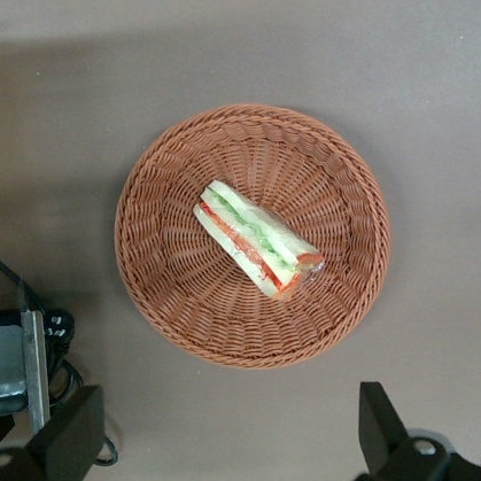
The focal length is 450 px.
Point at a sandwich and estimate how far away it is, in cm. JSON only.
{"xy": [258, 239], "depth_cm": 44.6}
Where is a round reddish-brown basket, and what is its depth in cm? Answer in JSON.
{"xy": [154, 241], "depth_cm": 50.5}
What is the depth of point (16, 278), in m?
0.526
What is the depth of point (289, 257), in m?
0.432
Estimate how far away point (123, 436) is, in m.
0.581
